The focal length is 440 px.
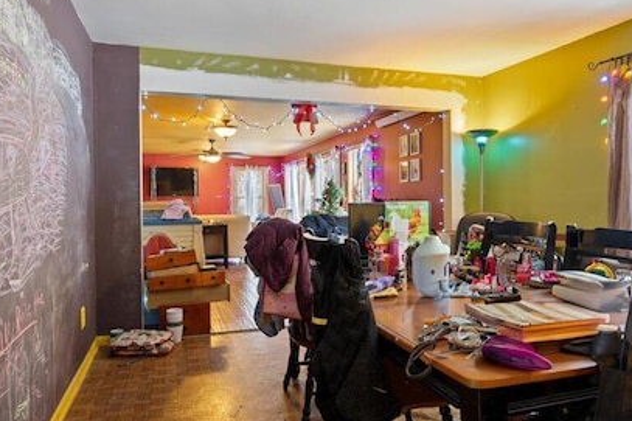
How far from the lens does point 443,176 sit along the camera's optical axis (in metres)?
4.80

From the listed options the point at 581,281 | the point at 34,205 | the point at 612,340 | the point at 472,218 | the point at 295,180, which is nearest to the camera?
the point at 612,340

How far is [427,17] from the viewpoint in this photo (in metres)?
3.05

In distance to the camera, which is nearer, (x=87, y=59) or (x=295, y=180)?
(x=87, y=59)

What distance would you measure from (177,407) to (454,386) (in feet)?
6.17

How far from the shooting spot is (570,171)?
365cm

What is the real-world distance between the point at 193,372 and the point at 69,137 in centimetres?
175

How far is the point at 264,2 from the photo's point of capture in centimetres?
278

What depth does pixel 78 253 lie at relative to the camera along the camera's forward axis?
2.93m

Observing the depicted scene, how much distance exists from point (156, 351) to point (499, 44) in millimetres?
3696

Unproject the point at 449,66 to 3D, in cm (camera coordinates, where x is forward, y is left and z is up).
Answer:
(425, -132, 144)

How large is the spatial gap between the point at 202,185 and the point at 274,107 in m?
5.95

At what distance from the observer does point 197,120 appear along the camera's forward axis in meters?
6.27

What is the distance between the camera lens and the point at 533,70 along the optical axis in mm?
3978

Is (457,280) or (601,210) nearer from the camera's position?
(457,280)

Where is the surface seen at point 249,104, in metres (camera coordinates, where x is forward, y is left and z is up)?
(5.23, 0.82, 1.30)

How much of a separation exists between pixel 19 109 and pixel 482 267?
2.26 metres

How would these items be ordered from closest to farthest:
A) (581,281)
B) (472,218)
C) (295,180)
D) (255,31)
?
(581,281) → (255,31) → (472,218) → (295,180)

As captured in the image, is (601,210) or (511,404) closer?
(511,404)

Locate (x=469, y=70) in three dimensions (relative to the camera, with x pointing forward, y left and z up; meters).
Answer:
(4.43, -1.58, 1.45)

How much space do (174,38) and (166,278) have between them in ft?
6.55

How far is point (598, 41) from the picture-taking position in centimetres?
334

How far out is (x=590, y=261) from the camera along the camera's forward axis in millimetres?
2298
